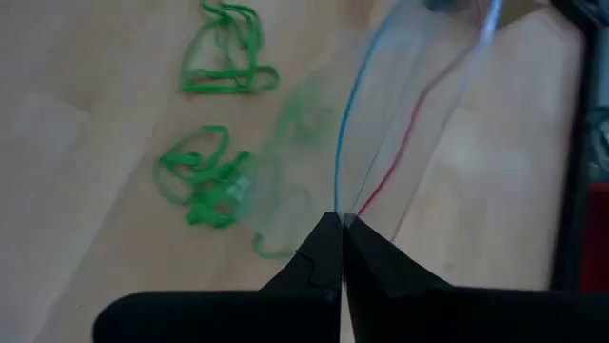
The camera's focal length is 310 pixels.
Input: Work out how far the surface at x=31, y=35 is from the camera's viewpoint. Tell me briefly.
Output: 21.5 centimetres or so.
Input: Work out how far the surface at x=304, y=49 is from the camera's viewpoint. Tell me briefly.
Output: 29.5 centimetres or so.
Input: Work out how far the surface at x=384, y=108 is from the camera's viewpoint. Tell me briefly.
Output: 30.6 centimetres or so.
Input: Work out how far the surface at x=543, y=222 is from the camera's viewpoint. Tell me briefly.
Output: 39.1 centimetres or so.
